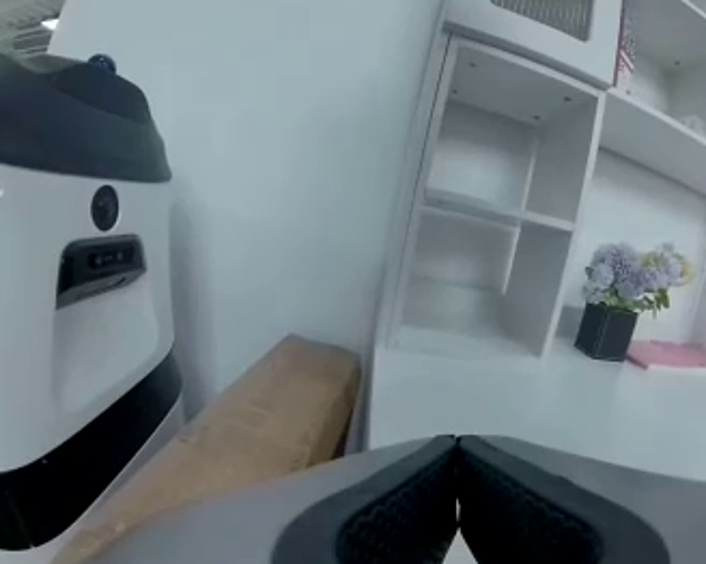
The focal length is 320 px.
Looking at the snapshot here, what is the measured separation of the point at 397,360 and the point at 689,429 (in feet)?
1.455

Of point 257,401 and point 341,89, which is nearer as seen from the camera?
point 257,401

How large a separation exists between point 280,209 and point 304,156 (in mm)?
125

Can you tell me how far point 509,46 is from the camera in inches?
15.17

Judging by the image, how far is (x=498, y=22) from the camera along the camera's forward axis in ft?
1.225

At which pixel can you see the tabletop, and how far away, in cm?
[620, 399], 36.8 cm

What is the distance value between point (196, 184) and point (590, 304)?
920 mm

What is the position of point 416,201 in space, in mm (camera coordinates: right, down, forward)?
(88, -117, 453)

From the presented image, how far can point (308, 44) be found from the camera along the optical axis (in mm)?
639

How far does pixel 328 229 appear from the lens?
70.9cm

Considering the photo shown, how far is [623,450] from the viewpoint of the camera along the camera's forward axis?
9.95 inches

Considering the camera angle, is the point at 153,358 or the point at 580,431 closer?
the point at 580,431

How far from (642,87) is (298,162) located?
90.0cm

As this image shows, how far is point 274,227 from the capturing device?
72.2 centimetres

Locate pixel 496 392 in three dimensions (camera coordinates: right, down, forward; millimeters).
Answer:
(181, 149, 384)

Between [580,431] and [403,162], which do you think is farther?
[403,162]

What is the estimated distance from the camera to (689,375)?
0.458 metres

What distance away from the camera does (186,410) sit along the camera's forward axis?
2.763 ft
